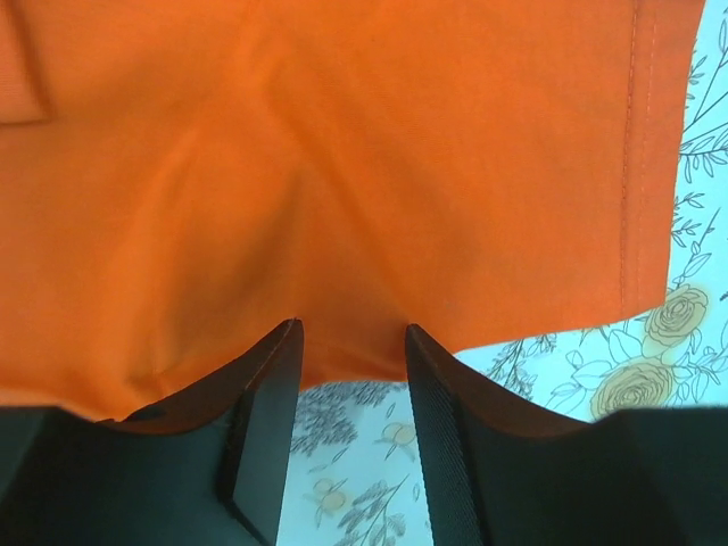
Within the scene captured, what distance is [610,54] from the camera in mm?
134

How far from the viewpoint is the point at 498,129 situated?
0.139m

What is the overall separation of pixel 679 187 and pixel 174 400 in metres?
0.175

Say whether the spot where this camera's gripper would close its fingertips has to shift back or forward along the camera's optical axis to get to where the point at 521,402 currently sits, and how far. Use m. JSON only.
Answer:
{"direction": "back", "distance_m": 0.068}

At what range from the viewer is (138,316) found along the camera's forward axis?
15.0cm

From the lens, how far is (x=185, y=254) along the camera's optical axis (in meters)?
0.144

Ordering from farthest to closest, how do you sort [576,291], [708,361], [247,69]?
[708,361]
[576,291]
[247,69]

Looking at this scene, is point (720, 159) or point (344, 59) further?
point (720, 159)

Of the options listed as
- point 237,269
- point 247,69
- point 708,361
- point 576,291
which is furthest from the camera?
point 708,361

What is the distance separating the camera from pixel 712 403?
20.7 centimetres

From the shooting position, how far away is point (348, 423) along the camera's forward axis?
7.21 inches

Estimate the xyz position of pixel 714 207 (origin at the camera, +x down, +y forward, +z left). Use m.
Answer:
(-0.026, 0.162, -0.132)

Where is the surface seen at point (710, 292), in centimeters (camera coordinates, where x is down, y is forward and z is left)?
(0.6, 17.9, -14.4)

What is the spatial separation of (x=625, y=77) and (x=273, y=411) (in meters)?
0.143

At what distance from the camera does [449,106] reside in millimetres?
135

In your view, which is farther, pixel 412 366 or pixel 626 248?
pixel 626 248

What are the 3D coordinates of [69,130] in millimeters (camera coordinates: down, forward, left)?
(-41, 123, 79)

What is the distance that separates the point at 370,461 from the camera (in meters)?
0.194

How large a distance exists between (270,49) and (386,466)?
0.555ft

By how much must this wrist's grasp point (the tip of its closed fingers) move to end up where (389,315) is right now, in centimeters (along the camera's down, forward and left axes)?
(-0.4, 1.2, -1.4)

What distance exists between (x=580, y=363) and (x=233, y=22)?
0.582 ft

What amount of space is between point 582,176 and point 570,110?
0.023 meters

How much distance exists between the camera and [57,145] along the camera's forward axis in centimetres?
12.4

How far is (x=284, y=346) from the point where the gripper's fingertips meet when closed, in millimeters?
36

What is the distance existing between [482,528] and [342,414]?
121 millimetres

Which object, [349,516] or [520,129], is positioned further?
[349,516]

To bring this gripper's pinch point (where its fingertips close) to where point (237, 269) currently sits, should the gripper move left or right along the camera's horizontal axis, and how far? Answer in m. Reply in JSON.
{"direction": "left", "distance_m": 0.038}
